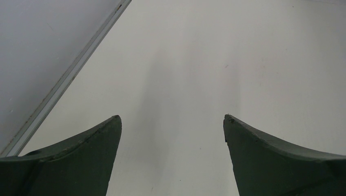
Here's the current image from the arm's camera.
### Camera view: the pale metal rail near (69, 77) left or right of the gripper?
Should be left.

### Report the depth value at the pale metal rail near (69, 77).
It's about 13.2 inches away.

